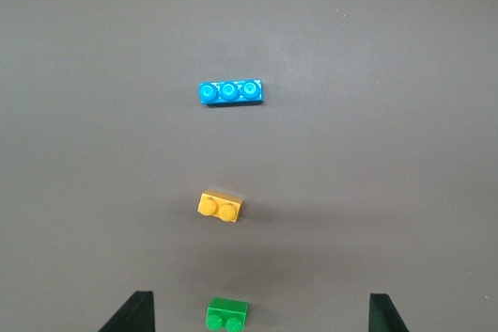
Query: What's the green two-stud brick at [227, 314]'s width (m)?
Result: 0.063m
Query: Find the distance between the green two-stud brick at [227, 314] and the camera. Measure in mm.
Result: 585mm
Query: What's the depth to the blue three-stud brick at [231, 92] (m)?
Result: 0.541m
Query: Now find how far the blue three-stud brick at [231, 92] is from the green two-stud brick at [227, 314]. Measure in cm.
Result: 35.2cm
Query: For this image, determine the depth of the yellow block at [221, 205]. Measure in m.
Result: 0.565m
